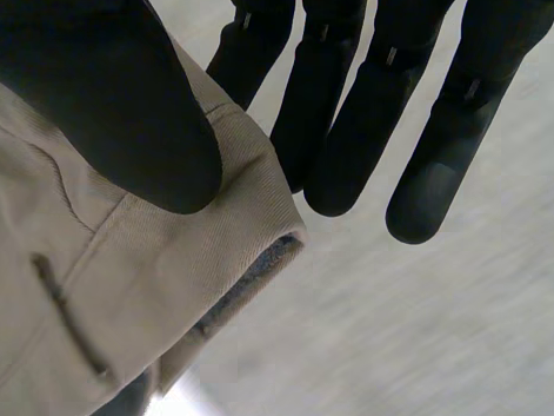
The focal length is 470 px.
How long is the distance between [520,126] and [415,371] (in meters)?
0.287

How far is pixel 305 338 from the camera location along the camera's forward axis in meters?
0.514

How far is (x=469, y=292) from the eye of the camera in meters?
0.489

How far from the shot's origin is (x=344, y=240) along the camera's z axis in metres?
0.523

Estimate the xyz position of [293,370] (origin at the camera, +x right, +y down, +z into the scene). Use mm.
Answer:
(18, 182, 511)

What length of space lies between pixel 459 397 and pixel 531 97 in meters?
0.330

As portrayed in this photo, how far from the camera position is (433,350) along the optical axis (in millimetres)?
487

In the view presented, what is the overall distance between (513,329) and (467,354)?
0.174ft

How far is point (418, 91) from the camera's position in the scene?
534mm

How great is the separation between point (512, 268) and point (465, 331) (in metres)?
0.083

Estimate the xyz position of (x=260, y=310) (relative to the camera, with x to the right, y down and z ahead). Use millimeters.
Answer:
(-19, 118, 528)

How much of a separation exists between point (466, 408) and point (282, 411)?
194mm

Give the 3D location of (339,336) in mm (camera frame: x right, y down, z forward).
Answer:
(69, 142, 507)

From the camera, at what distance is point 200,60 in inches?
23.32

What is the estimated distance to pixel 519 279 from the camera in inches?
18.97

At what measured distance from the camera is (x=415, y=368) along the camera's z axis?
48.7 cm

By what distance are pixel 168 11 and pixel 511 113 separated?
43.7 cm

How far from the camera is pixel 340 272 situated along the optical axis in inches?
20.38
